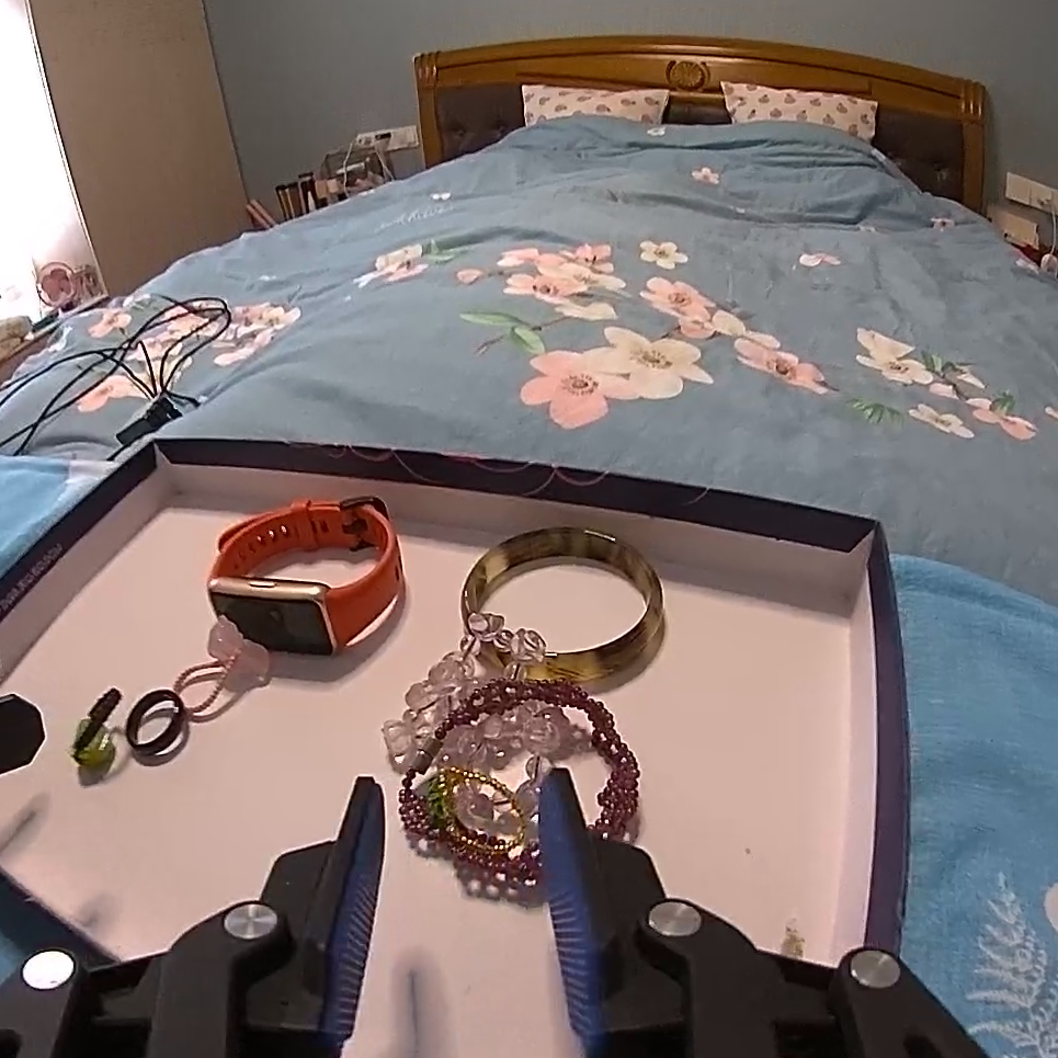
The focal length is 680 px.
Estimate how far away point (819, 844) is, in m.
0.143
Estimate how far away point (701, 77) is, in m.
1.348
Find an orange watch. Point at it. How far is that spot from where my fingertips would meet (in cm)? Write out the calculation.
Where the fingertips would meet: at (462, 816), depth ≈ 12.9 cm
Orange watch: at (292, 616), depth ≈ 20.0 cm
Forward = object depth - fingertip depth = 20.0 - 12.9 = 7.1 cm
Right of the fingertips ≈ -5.1 cm
Down from the fingertips ≈ -4.1 cm
Straight-line distance = sqrt(forward^2 + right^2 + down^2) = sqrt(7.1^2 + (-5.1)^2 + (-4.1)^2) = 9.7 cm
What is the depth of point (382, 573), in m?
0.208
